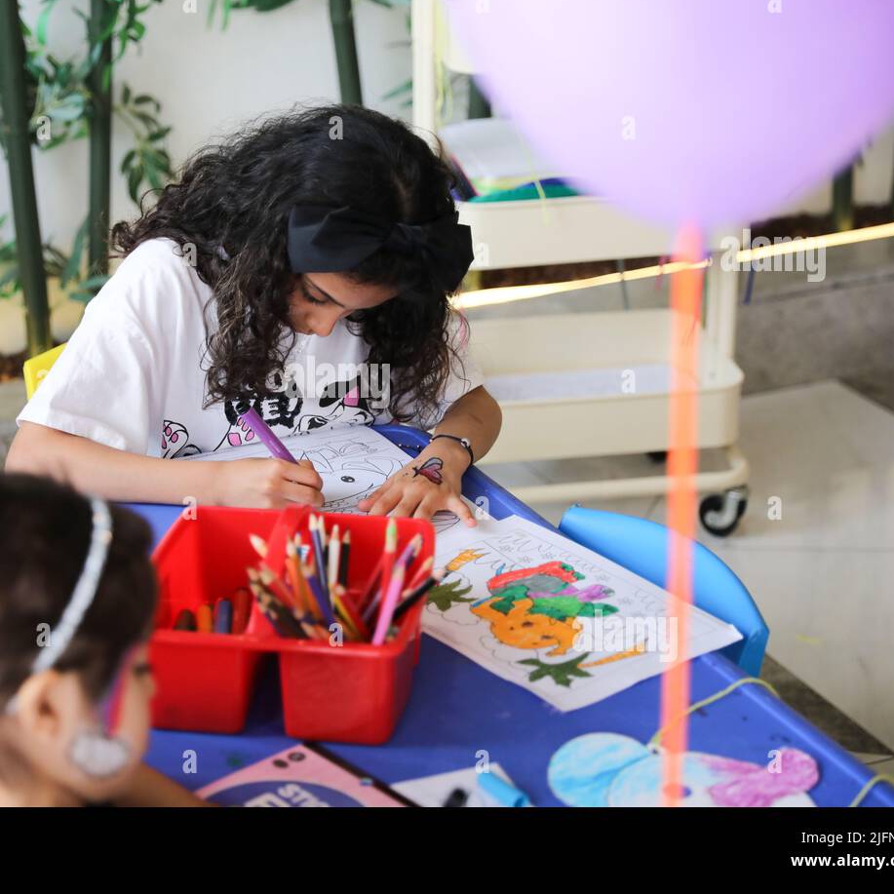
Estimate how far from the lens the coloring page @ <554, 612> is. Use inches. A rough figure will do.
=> Roughly 64 inches.
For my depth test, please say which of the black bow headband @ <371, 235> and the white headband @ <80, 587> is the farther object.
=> the black bow headband
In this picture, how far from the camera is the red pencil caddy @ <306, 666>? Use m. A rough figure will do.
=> 1.45 metres, roughly.
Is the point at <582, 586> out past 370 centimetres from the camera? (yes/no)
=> no
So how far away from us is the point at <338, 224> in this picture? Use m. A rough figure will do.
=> It's about 1.74 metres away.
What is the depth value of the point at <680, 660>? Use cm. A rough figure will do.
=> Looks like 156 centimetres.
